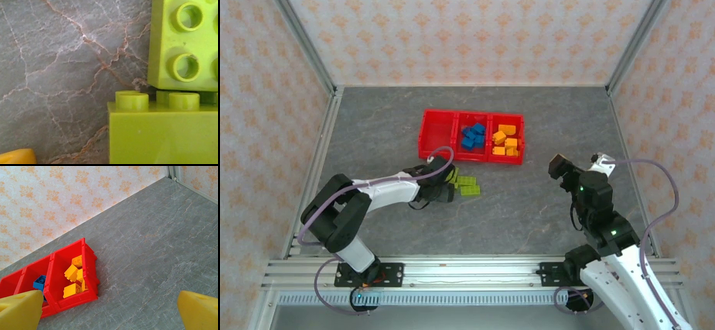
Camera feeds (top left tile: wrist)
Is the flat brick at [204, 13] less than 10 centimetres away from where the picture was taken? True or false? True.
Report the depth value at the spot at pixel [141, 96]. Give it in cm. 6.8 centimetres.
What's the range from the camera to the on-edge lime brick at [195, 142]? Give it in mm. 64 millimetres.
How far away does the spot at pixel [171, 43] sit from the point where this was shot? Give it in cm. 7.3 centimetres.
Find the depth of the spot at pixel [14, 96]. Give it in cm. 9.1 centimetres.
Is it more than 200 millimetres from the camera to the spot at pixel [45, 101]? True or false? False.
